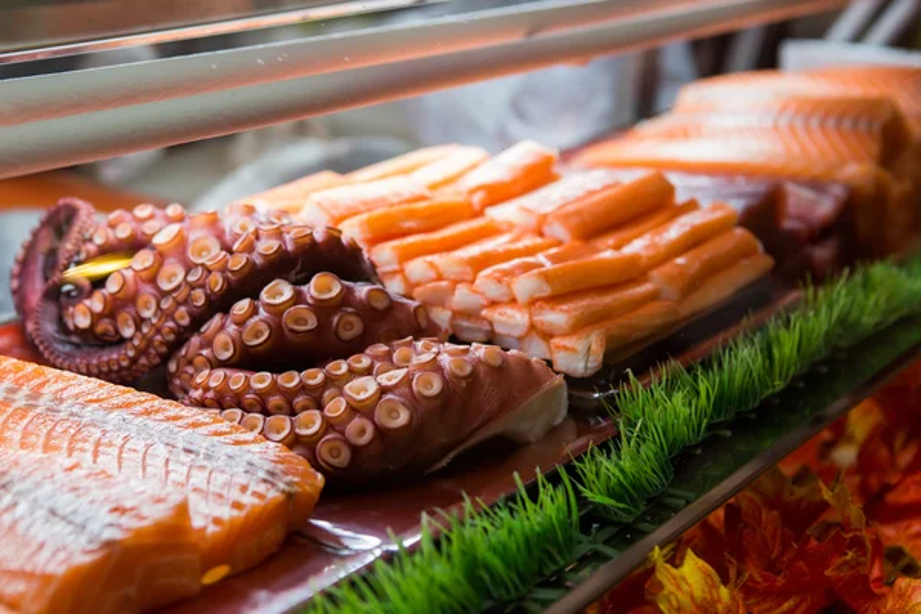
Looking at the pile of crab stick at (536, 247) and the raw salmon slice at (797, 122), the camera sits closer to the pile of crab stick.
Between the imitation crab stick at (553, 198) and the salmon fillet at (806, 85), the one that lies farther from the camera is the salmon fillet.
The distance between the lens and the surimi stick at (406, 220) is 28.9 in.
